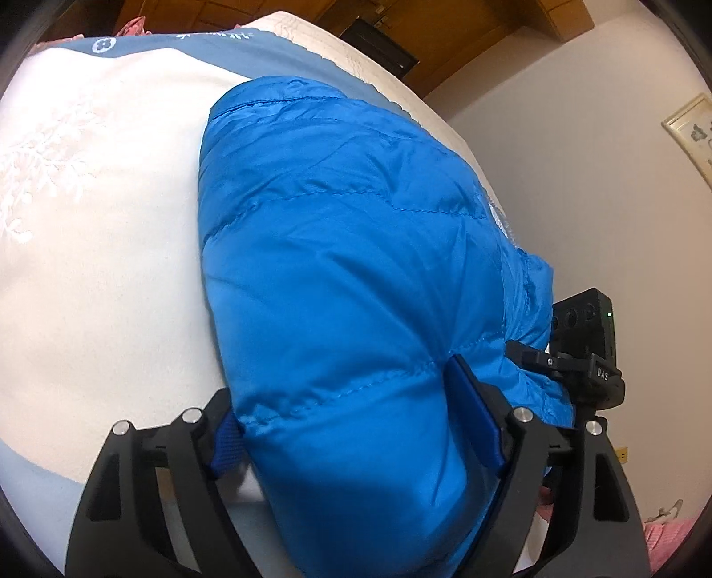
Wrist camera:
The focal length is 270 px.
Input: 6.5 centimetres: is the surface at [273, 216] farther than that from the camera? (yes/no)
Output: yes
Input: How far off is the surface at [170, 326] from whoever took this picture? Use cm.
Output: Depth: 9.3 centimetres.
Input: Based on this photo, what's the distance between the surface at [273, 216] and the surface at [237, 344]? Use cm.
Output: About 4.9 centimetres apart.
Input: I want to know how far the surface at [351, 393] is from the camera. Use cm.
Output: Approximately 8.1 centimetres.
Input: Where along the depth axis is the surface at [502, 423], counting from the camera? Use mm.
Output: The camera is 67 millimetres from the surface at [502, 423].
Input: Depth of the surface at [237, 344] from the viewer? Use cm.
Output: Roughly 8.5 centimetres.
